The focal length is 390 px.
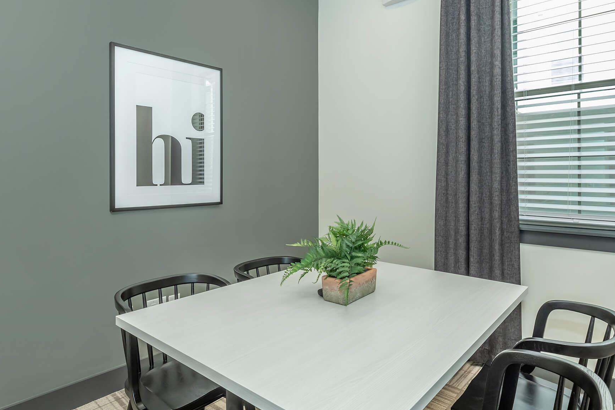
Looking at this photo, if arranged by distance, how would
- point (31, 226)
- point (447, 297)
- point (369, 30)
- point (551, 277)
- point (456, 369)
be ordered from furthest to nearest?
1. point (369, 30)
2. point (551, 277)
3. point (31, 226)
4. point (447, 297)
5. point (456, 369)

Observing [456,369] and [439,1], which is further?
[439,1]

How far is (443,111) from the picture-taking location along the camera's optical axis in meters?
2.55

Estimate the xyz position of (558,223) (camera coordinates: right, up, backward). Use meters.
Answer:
(1.49, -0.11, -2.30)

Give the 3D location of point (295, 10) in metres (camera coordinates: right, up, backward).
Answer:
(-0.10, 1.70, -3.27)

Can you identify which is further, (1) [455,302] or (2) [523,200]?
(2) [523,200]

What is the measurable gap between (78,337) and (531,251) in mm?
2643

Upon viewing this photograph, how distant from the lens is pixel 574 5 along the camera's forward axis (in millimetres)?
2163

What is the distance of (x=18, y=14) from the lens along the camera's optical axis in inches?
73.3

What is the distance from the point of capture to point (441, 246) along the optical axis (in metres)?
2.61

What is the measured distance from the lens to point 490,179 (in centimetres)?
237

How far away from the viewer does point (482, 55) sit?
2357 mm

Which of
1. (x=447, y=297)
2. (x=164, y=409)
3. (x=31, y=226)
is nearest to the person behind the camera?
(x=164, y=409)

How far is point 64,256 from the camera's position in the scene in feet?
6.87

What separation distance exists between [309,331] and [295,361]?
0.68ft

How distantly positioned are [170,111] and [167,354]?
5.50 ft

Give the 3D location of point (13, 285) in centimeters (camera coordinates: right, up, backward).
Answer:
(-142, -38, -194)

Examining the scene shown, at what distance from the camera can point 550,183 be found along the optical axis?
233 cm

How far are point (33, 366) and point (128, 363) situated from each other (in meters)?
0.99

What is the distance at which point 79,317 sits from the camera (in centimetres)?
218

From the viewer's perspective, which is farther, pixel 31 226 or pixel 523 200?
pixel 523 200

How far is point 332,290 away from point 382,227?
5.56ft

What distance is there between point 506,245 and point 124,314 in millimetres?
2062
